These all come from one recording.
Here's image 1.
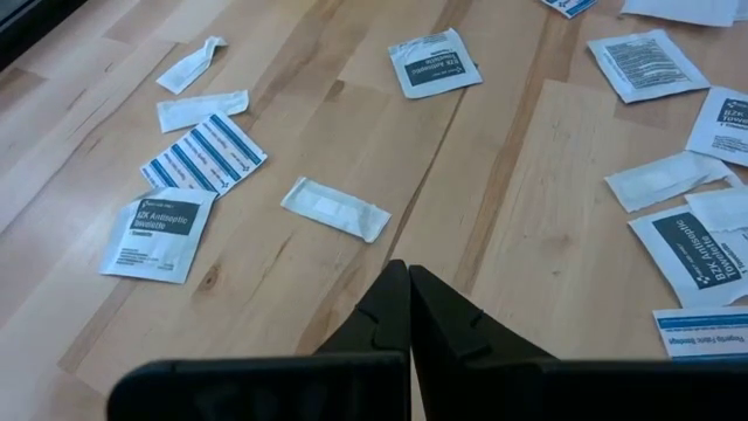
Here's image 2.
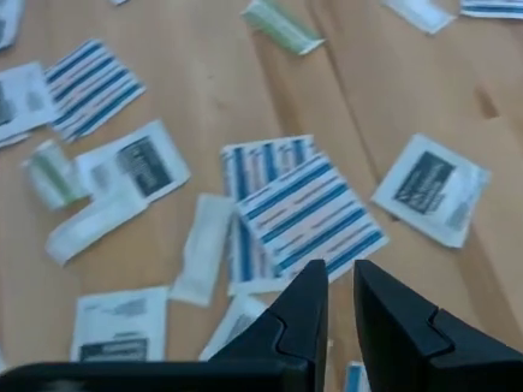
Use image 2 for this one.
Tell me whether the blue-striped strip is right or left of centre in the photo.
right
